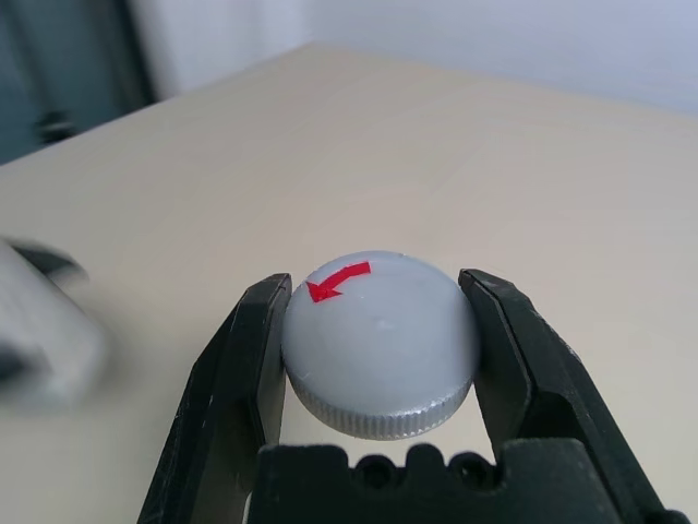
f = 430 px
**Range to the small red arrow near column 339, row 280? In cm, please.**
11.6 centimetres

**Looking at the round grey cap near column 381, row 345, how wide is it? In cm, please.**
4.8 centimetres

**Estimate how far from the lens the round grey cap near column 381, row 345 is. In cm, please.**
10.1 centimetres

